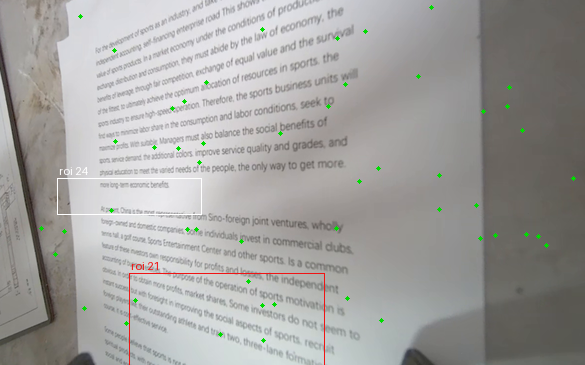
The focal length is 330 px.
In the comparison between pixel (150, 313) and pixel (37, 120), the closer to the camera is pixel (150, 313).
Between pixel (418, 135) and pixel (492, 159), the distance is 18 mm.
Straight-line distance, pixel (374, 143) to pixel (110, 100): 143 mm.
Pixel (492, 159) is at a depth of 91 mm.
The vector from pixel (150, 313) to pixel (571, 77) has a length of 174 mm.
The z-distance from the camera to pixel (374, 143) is 104 mm.
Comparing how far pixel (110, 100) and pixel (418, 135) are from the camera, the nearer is pixel (418, 135).
